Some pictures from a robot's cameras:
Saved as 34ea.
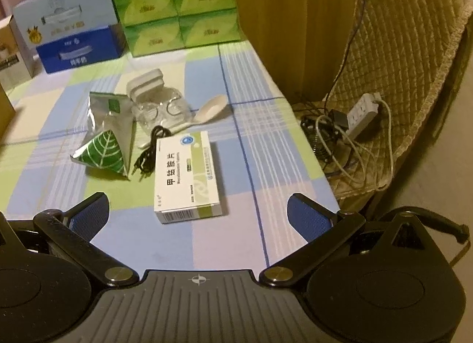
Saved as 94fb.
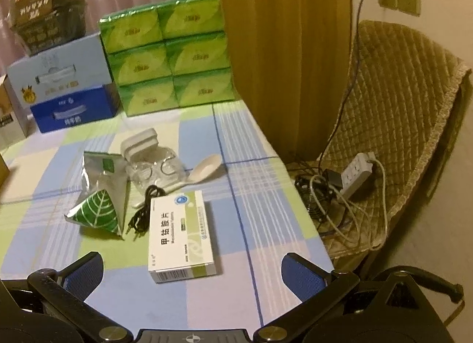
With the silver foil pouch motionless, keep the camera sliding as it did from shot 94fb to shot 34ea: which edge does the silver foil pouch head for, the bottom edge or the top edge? the top edge
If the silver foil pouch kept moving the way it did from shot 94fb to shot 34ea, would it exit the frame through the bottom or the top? the top
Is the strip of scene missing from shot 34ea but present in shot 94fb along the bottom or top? top
